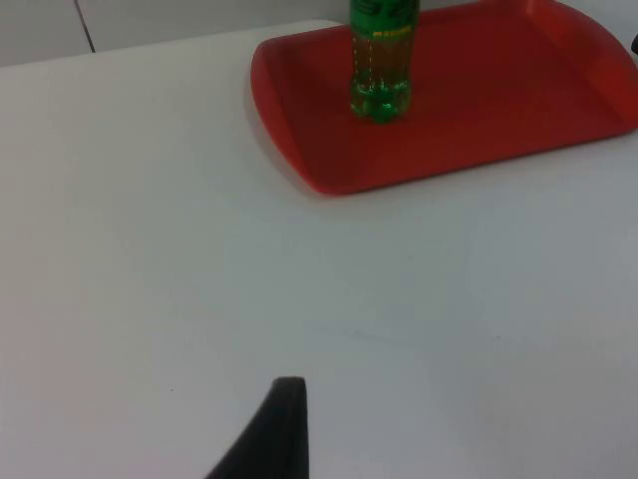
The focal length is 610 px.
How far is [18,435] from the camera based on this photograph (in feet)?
1.364

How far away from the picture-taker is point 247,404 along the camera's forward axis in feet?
1.401

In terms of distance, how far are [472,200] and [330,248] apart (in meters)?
0.139

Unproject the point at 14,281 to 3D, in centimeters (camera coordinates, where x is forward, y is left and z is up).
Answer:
(50.0, 25.0, -2.5)

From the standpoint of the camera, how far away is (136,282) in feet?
1.630

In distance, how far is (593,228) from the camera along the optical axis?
52.6 centimetres

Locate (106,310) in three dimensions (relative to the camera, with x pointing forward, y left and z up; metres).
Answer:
(0.480, 0.169, -0.047)

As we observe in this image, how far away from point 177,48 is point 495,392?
529 mm

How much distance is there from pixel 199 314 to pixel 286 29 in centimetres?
41.5

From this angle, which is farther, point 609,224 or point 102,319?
point 609,224

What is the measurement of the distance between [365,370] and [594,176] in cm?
29.6

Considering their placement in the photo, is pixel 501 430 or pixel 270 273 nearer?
pixel 501 430

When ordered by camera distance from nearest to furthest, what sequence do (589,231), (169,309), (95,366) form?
(95,366)
(169,309)
(589,231)

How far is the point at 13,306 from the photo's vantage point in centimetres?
48.4

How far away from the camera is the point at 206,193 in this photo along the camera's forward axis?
56.3 centimetres

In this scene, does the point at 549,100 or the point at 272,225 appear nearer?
the point at 272,225

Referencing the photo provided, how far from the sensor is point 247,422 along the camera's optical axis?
41.8 centimetres

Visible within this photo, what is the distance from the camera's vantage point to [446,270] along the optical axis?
19.66 inches

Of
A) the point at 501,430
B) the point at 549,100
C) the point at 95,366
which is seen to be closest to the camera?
the point at 501,430

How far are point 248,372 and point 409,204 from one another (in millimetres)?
213

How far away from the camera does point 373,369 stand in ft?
1.451

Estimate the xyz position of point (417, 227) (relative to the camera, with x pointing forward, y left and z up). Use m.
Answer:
(0.531, -0.082, 0.020)

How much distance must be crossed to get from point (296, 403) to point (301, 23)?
0.711 m
